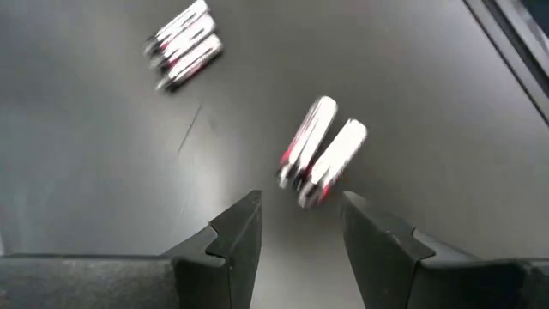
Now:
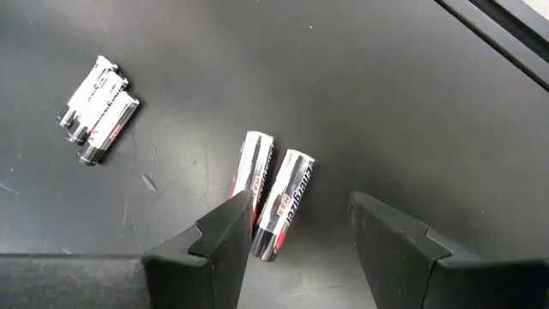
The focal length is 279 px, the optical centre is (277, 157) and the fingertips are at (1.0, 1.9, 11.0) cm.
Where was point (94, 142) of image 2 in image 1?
[172, 74]
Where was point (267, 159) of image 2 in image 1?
[328, 123]
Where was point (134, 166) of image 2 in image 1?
[202, 103]
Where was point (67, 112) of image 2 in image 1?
[153, 41]
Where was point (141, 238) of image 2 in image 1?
[193, 168]
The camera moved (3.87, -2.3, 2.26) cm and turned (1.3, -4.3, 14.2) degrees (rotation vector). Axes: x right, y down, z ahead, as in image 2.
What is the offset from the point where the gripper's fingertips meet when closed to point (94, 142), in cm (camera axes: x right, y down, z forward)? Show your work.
In image 1: (172, 74)
Lens distortion: small
Corrected for the turn = (172, 74) rotated by (-1.3, 4.3, -14.2) degrees = (180, 108)
Disparity in x = 180 - 94 = 86 px
Pixels from centre = 180 - 277 = -97 px
Depth = (focal length * move right - pixels from centre * move ahead) / disparity = (279 * 3.87 - (-97) * 2.26) / 86 = (1079.73 - (-219.22)) / 86 = 1298.95 / 86 = 15.1 cm
Right of the camera = (x - centre x) * depth / focal length = (94 - 277) * 15.1 / 279 = -9.9 cm
Down from the camera = (y - centre y) * depth / focal length = (142 - 157) * 15.1 / 279 = -0.8 cm
From the fingertips = (right, down, depth) - fingertips = (-9.9, -0.8, 15.1) - (1.0, 1.9, 11.0) = (-10.9, -2.7, 4.1) cm
Would closing now pinch that exact spot? no
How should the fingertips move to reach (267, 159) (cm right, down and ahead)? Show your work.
In image 1: (328, 123)
Lens distortion: small
Corrected for the turn = (328, 123) rotated by (-1.3, 4.3, -14.2) degrees = (340, 115)
Disparity in x = 340 - 267 = 73 px
Pixels from centre = 340 - 277 = 63 px
Depth = (focal length * move right - pixels from centre * move ahead) / disparity = (279 * 3.87 - 63 * 2.26) / 73 = (1079.73 - 142.38) / 73 = 937.35 / 73 = 12.8 cm
Right of the camera = (x - centre x) * depth / focal length = (267 - 277) * 12.8 / 279 = -0.5 cm
Down from the camera = (y - centre y) * depth / focal length = (159 - 157) * 12.8 / 279 = 0.1 cm
From the fingertips = (right, down, depth) - fingertips = (-0.5, 0.1, 12.8) - (1.0, 1.9, 11.0) = (-1.5, -1.8, 1.8) cm
Would closing now pinch that exact spot? no
